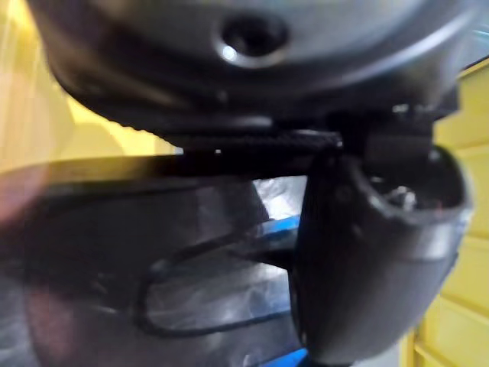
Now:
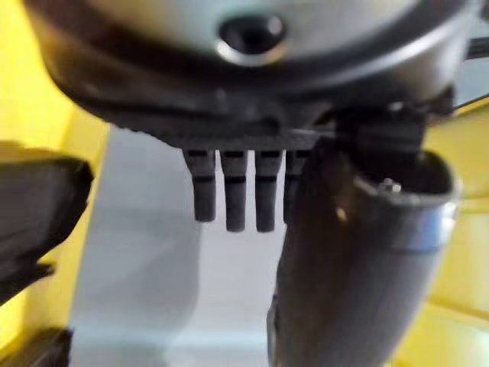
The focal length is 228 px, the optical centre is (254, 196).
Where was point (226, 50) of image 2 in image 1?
moved
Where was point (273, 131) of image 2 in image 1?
on the gripper
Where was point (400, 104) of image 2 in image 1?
on the gripper
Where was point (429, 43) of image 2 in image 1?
on the gripper
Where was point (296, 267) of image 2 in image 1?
on the gripper
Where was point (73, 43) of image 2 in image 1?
on the gripper
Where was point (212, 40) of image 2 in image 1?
moved
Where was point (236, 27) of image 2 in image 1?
on the gripper
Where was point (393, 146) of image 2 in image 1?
on the gripper
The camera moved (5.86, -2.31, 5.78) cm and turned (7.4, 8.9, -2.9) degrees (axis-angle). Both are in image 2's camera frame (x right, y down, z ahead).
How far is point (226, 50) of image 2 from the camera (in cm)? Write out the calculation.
Match in image 1: it moved, so can't triangulate
Depth ≈ 3.9 cm
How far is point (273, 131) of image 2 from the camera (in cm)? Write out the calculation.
Match in image 1: it moves with the camera, so can't triangulate
Depth ≈ 5.4 cm
